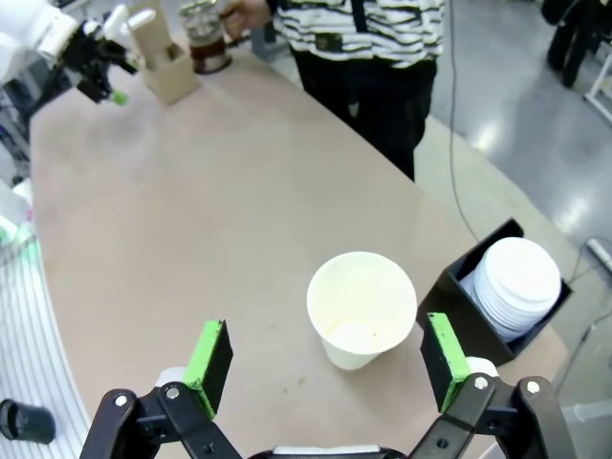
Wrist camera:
Q1. How far is the black box seen at (448, 287) from me, looking through this camera in inches? Number only.
A1. 12.3

Q2. Which object lies further away from the lens, the spot at pixel (575, 285) or the spot at pixel (349, 263)?
A2. spot at pixel (575, 285)

Q3. Give the depth of the spot at pixel (324, 238) relative to the camera. I need it in inches. Number only.
A3. 19.2

Q4. What depth does the camera see the spot at pixel (145, 175) at in inches? Number only.
A4. 22.6

Q5. Report the point-to-point distance between the black box seen at (448, 287) and the spot at pixel (324, 238). I need it in inches. Number only.
A5. 8.4

Q6. which of the spot at pixel (76, 367) and the spot at pixel (119, 210) does the camera see from farther away
A6. spot at pixel (119, 210)

